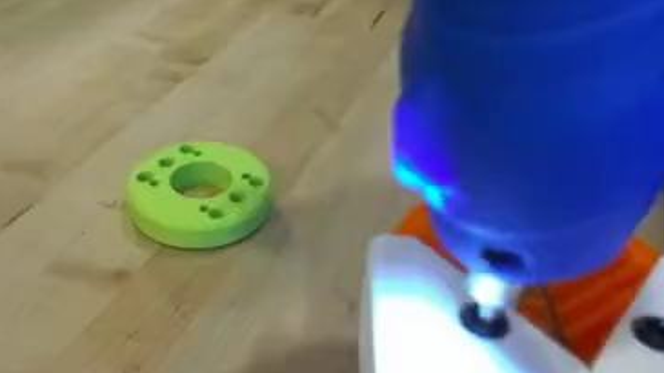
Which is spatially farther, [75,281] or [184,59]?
[184,59]

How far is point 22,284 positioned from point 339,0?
1.479 feet

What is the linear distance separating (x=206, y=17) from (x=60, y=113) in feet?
0.660

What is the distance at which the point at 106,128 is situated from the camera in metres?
0.481

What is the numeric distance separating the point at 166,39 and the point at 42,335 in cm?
33.2

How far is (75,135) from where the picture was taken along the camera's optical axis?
0.470 metres

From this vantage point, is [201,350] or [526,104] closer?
[526,104]

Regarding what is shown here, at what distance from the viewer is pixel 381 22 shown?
661mm

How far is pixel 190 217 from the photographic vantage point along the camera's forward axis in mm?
384

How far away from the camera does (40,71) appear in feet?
1.758

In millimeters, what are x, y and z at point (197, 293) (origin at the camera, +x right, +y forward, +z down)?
(-73, 365, 58)

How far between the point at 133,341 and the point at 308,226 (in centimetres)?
12.6

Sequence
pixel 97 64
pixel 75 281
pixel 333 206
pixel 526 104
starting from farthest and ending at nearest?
pixel 97 64
pixel 333 206
pixel 75 281
pixel 526 104

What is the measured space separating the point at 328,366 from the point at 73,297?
0.140 metres

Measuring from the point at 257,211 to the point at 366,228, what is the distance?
70mm

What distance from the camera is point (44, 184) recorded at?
0.426m

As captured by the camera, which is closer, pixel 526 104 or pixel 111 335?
pixel 526 104

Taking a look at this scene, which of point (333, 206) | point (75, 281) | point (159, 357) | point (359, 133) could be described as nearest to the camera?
point (159, 357)

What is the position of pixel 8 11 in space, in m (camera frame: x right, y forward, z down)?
(-0.301, 0.613, -0.163)

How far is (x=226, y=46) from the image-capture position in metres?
0.595

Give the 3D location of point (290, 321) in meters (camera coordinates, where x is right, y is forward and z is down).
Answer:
(-0.022, 0.355, 0.071)

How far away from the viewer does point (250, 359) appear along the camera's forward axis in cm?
33.3

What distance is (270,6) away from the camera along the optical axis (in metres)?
0.671
